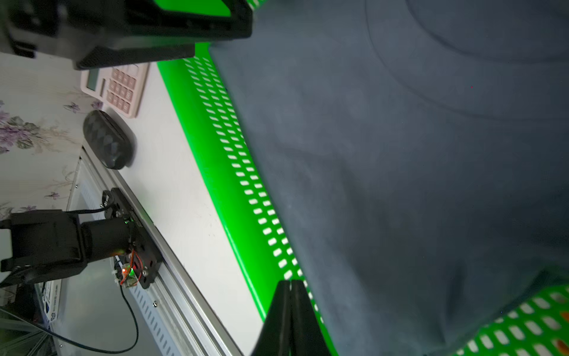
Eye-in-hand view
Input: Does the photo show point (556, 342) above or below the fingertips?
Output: below
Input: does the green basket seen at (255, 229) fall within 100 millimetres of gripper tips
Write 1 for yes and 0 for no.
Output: 1
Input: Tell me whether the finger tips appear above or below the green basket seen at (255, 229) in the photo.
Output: below
